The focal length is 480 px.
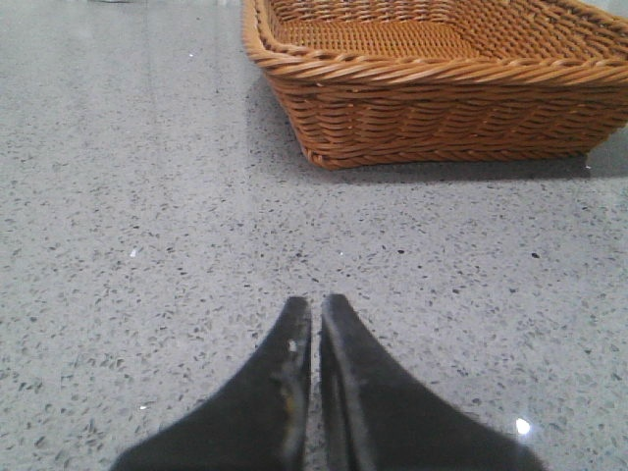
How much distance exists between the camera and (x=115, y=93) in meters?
0.336

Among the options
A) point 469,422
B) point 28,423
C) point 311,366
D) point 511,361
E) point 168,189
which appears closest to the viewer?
point 469,422

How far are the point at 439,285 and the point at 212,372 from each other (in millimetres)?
93

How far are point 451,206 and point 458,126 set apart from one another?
4.1 centimetres

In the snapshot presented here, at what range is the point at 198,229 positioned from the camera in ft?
0.702

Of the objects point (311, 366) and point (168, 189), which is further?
point (168, 189)

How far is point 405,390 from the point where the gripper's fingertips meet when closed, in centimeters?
4.7

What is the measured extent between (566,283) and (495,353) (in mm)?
56

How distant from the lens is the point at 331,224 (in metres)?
0.222

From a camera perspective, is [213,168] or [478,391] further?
[213,168]

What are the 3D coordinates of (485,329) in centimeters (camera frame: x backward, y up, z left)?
(-17.5, -4.1, -6.1)

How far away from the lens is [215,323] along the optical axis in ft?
0.558

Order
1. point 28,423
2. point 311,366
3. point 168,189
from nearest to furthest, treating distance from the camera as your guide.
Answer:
1. point 311,366
2. point 28,423
3. point 168,189

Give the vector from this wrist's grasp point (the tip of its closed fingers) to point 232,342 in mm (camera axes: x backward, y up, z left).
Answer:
(-47, -10, 27)

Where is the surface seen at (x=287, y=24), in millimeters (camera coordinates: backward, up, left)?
(-467, 184, 27)

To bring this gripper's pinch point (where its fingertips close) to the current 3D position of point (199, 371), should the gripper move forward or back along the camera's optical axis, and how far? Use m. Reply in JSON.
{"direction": "forward", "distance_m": 0.037}

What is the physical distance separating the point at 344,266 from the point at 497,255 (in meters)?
0.068

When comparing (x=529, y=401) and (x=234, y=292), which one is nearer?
(x=529, y=401)

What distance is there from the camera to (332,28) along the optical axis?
46.2cm

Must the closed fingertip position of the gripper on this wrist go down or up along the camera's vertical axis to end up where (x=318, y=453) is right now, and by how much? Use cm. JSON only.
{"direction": "down", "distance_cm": 3.4}

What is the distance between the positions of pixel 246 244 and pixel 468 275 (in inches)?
3.66

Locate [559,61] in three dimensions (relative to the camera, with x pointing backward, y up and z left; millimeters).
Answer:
(-220, 70, -110)

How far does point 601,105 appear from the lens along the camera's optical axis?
238 millimetres

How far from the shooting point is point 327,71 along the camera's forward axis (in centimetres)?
20.4

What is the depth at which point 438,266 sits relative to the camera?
0.661 ft

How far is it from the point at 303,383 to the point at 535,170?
0.791 feet

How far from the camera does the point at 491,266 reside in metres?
0.203
